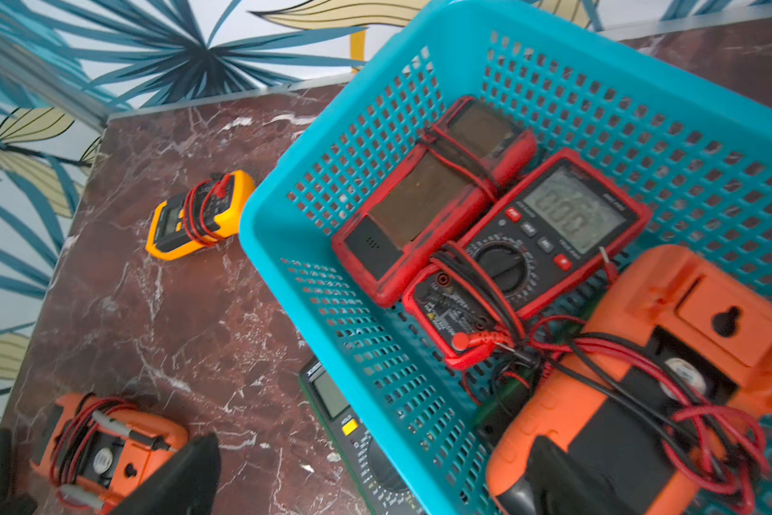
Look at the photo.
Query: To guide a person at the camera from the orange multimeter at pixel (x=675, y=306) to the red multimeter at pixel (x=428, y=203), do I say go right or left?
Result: left
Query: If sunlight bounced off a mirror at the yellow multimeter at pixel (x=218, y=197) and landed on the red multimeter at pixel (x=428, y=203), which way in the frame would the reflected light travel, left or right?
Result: right
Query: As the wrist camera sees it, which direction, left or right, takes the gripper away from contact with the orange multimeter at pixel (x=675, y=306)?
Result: left
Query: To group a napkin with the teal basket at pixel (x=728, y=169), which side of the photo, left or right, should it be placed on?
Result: right
